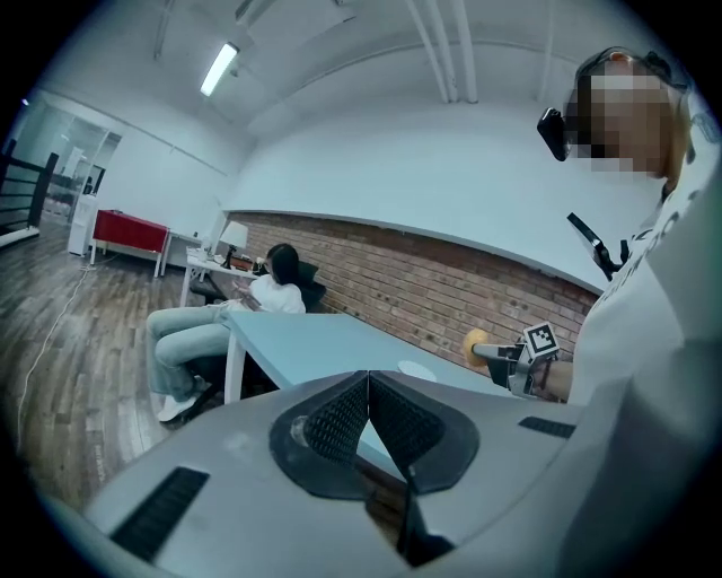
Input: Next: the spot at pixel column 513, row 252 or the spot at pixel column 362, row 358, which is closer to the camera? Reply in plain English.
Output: The spot at pixel column 362, row 358 is nearer the lens.
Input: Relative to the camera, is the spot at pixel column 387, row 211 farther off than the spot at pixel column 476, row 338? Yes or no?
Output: yes
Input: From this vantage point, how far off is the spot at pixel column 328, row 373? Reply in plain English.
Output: It's roughly 42.8 centimetres from the lens.
